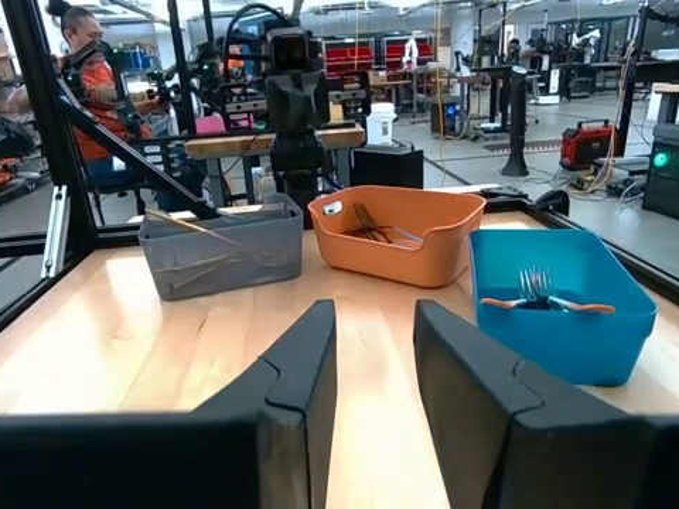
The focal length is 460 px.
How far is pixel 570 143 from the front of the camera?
12.932ft

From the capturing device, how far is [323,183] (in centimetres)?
73.3

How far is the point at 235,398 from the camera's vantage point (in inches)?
2.47

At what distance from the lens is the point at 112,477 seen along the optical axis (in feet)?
0.12

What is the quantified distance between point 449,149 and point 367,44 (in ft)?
4.35

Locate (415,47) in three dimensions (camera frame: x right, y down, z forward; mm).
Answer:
(700, -1924, 4281)

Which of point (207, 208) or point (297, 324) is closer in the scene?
point (297, 324)

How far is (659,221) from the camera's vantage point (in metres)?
3.13

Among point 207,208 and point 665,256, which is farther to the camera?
point 665,256

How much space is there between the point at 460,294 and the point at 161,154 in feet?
6.14

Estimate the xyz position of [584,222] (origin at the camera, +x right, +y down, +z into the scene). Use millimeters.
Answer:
(1696, -220, 3204)

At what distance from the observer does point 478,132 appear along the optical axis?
477.0cm

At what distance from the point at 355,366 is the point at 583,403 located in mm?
345

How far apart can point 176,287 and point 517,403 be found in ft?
1.68

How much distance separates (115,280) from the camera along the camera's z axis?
614 mm

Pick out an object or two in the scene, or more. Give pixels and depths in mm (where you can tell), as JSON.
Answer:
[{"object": "person", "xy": [92, 71]}, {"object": "trays", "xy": [425, 258], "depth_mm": 504}]

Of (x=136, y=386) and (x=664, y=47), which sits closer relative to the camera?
(x=136, y=386)

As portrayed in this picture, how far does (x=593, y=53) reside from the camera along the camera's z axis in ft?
14.81
